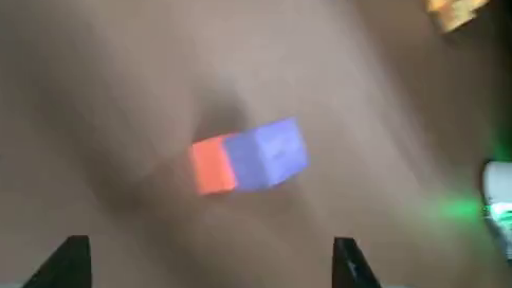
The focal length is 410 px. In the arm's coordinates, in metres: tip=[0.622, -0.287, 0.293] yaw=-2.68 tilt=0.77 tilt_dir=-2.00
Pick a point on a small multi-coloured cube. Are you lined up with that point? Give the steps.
Small multi-coloured cube: pixel (254, 159)
Going straight down, the gripper lands at: (43, 244)
Gap right in the picture ~ 0.172 m
Gap up in the picture ~ 0.084 m
Picture right, in the arm's axes = (cos(yaw), sin(yaw)) = (cos(-2.68), sin(-2.68)) = (-0.895, -0.445)
Picture up, in the arm's axes = (-sin(yaw), cos(yaw)) = (0.445, -0.895)
Move = gap right * picture right + gap up * picture up = 0.172 * (-0.895, -0.445) + 0.084 * (0.445, -0.895) = (-0.117, -0.152) m
New position = tip + move = (0.622, -0.287) + (-0.117, -0.152) = (0.505, -0.439) m
Length of the move = sqrt((-0.117)**2 + (-0.152)**2) = 0.192 m
Lined up (within 0.02 m)? 0.192 >= 0.02, so no
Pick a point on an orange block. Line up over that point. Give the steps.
Orange block: pixel (215, 177)
Going straight down, the gripper lands at: (43, 244)
Gap right in the picture ~ 0.169 m
Gap up in the picture ~ 0.075 m
Picture right, in the arm's axes = (cos(yaw), sin(yaw)) = (cos(-2.68), sin(-2.68)) = (-0.895, -0.445)
Picture up, in the arm's axes = (-sin(yaw), cos(yaw)) = (0.445, -0.895)
Move = gap right * picture right + gap up * picture up = 0.169 * (-0.895, -0.445) + 0.075 * (0.445, -0.895) = (-0.118, -0.142) m
New position = tip + move = (0.622, -0.287) + (-0.118, -0.142) = (0.504, -0.429) m
Length of the move = sqrt((-0.118)**2 + (-0.142)**2) = 0.185 m
Lined up to begin with (within 0.02 m)? 0.185 >= 0.02, so no
